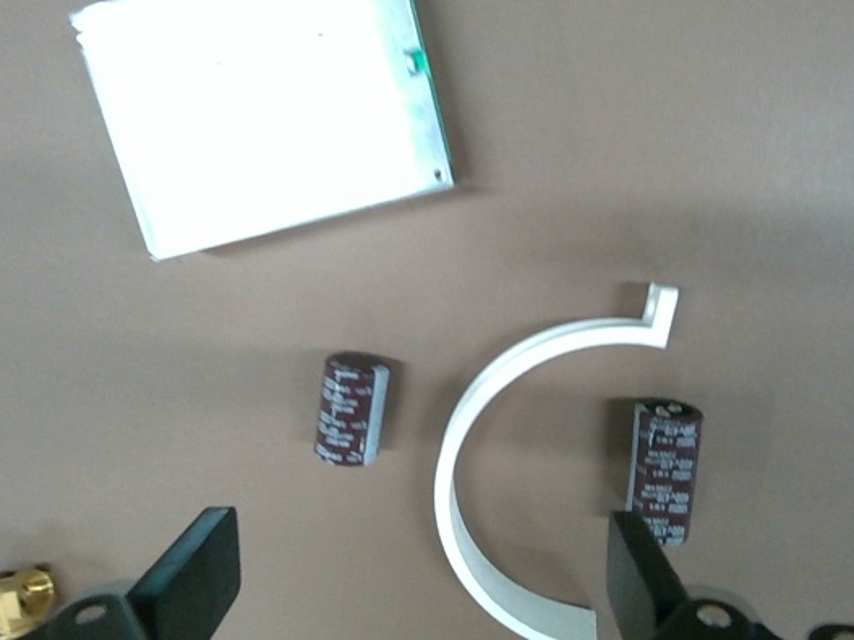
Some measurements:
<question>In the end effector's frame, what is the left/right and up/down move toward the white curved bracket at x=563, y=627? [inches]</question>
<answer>Move 2 in right and 4 in down.</answer>
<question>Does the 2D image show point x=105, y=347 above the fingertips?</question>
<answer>Yes.</answer>
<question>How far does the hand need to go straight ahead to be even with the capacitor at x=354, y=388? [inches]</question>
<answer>5 in ahead.</answer>
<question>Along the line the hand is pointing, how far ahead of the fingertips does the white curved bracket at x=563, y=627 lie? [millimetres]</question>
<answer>Roughly 134 mm ahead of the tips.</answer>
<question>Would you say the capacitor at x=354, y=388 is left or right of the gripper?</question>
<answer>I'd say left.</answer>
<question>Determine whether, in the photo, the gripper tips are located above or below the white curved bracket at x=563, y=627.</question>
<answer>In the photo, the gripper tips are above the white curved bracket at x=563, y=627.</answer>
